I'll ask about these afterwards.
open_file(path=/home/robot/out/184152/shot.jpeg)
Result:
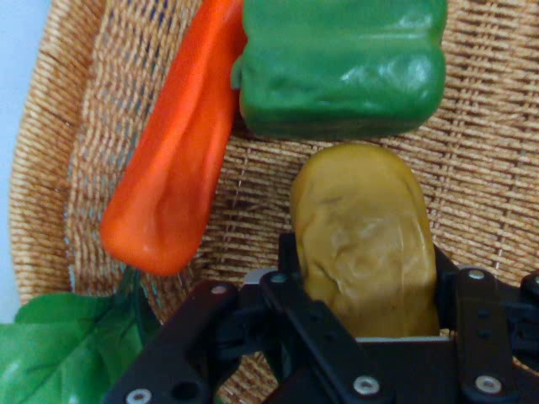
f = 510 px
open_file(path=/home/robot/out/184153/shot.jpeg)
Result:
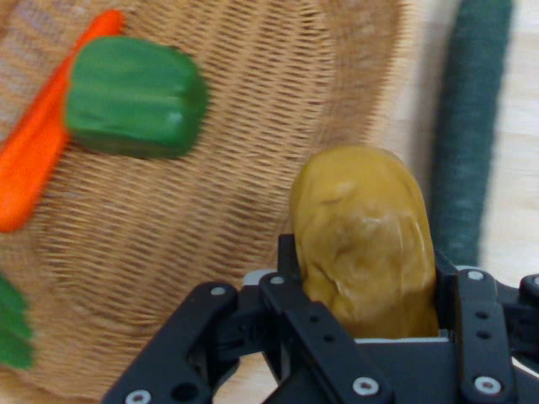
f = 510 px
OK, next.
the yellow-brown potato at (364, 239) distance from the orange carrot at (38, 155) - 255mm
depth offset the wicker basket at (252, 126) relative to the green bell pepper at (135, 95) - 48mm
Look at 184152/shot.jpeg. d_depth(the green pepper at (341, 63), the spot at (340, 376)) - 90mm
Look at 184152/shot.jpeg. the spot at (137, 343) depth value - 216mm
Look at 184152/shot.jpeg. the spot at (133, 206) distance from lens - 203mm
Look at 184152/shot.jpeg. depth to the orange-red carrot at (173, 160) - 211mm
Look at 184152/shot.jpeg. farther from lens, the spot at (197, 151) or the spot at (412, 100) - the spot at (197, 151)
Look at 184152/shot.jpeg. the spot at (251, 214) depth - 246mm
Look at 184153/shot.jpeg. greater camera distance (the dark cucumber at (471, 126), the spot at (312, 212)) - the dark cucumber at (471, 126)
